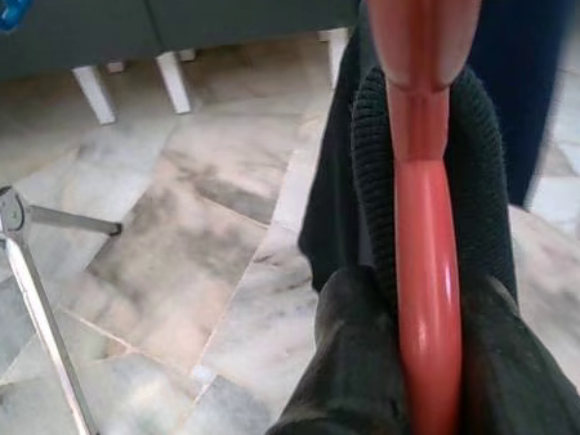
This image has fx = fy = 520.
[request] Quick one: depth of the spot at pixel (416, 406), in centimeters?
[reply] 6.4
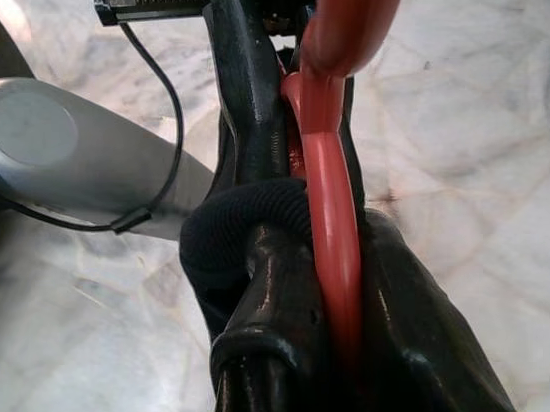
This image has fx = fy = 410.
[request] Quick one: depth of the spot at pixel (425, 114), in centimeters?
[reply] 104.7
